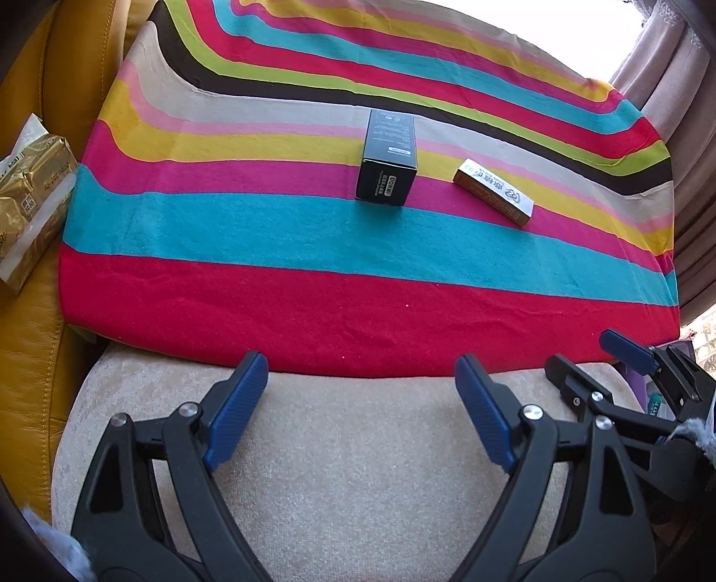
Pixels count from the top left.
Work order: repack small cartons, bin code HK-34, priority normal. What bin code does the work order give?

HK-34

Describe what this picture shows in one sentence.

A gripper with blue-padded jaws reaches toward a dark box and a smaller, lighter box resting on a brightly striped cloth, with a yellow leather-like seat on the left and a curtain on the right.

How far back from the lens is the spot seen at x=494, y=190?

8.4 inches

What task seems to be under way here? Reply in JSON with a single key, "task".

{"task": "picking up or moving small boxes on a striped cloth with a gripper"}

